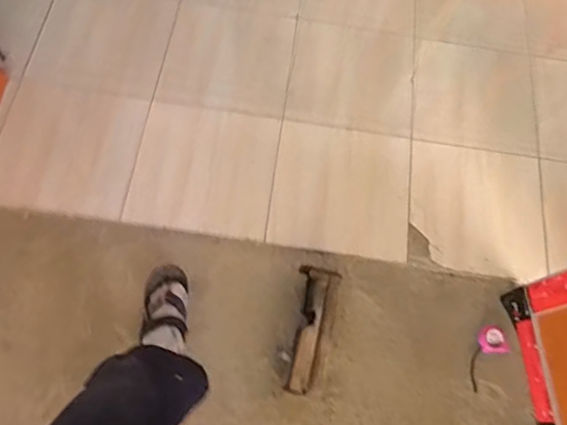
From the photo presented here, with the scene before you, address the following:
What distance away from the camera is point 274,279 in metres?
1.402

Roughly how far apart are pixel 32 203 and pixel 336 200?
806mm

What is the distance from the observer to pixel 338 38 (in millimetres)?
1682

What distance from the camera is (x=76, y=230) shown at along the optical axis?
1.383 metres

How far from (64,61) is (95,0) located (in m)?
0.236

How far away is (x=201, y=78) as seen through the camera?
1.567 metres

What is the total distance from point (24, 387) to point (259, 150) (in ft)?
2.731

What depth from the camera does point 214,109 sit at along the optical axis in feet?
5.048

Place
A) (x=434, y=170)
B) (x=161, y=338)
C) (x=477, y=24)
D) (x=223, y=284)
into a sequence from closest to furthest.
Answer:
(x=161, y=338), (x=223, y=284), (x=434, y=170), (x=477, y=24)

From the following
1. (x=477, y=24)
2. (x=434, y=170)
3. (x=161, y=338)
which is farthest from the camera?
(x=477, y=24)

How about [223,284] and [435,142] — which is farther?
[435,142]

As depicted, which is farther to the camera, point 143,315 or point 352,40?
point 352,40

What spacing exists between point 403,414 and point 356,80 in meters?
0.958

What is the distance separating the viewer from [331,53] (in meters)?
1.656

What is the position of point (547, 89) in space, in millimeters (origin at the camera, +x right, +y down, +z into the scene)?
(1093, -512, 2169)

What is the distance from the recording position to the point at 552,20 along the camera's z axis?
204.1 centimetres

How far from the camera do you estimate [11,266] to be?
1333 mm

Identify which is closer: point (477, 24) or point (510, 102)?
point (510, 102)

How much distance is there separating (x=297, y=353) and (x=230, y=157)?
1.864 feet

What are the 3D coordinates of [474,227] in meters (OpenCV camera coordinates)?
(0.542, 0.041, 1.505)

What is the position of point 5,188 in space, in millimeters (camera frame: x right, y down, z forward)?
(-717, -64, 1367)

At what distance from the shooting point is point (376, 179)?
1523 mm

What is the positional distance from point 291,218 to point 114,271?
0.482 meters
